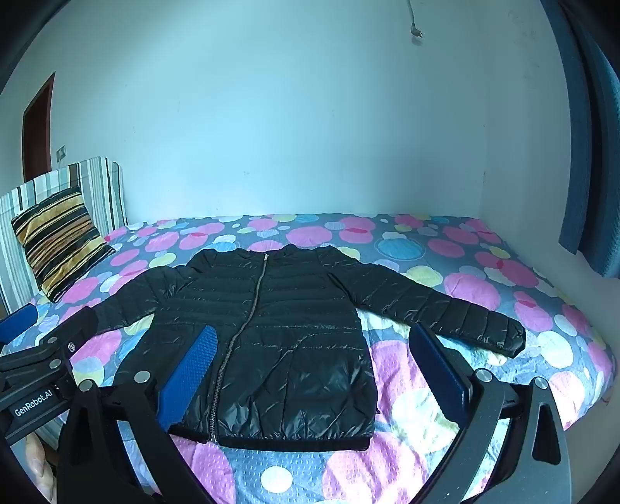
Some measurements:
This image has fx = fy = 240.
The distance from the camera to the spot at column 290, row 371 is 30.4 centimetres.
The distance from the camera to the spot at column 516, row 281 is 51.2 centimetres.
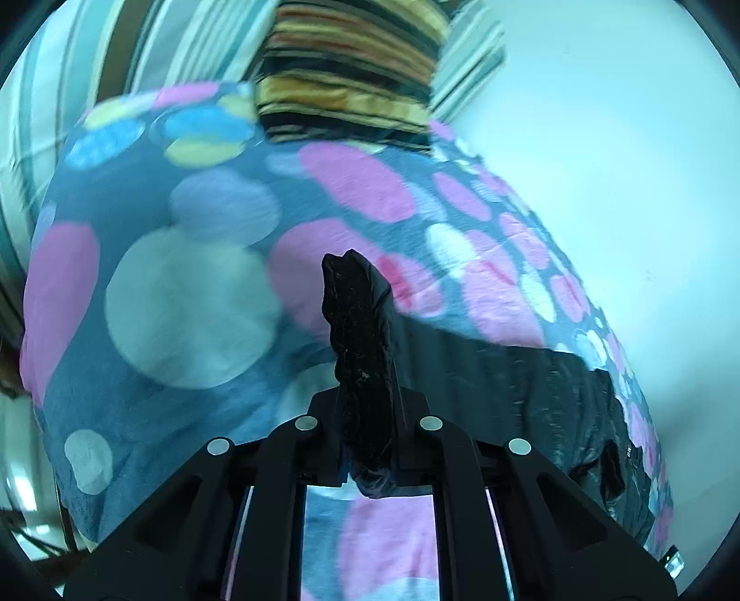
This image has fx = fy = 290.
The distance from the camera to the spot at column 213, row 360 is 13.3 centimetres.
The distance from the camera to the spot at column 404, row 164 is 45.7 centimetres.
